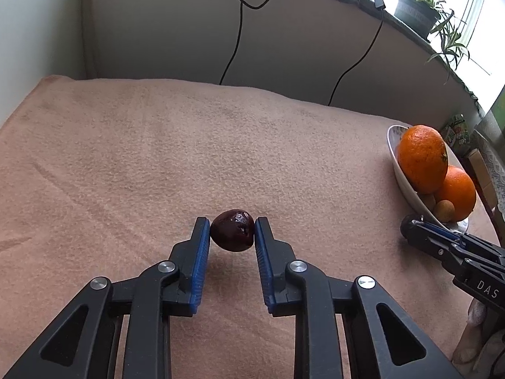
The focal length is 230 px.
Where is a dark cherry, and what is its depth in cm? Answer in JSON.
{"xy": [232, 229], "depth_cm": 11.4}
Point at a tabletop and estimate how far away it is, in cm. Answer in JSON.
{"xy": [126, 149], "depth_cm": 16.4}
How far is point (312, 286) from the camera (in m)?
0.066
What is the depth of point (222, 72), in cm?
37.7
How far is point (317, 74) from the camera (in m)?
0.399
